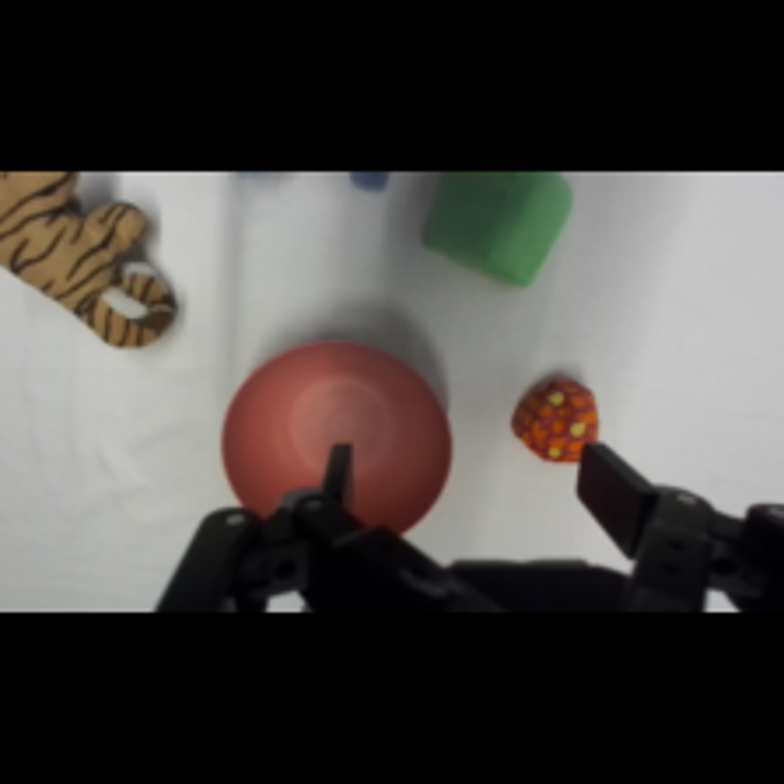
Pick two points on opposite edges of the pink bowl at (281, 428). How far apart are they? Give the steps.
Physical span: about 17.0 cm
Edge pixels: (229, 422), (448, 445)
Apparent span = sqrt((448 - 229)^2 + (445 - 422)^2) = 220 px
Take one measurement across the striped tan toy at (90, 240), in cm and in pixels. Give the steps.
Physical span: about 7.9 cm
Edge pixels: (50, 296), (118, 203)
Apparent span = sqrt((118 - 50)^2 + (296 - 203)^2) = 115 px
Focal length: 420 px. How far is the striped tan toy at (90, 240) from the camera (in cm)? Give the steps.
Distance from the camera = focal length * physical span / apparent span = 420 * 7.9 / 115 = 28.9 cm
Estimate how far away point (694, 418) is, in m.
0.386
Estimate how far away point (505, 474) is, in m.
0.397
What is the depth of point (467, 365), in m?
0.368
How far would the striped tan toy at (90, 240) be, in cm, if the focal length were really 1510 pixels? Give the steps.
Distance from the camera = focal length * physical span / apparent span = 1510 * 7.9 / 115 = 103.7 cm
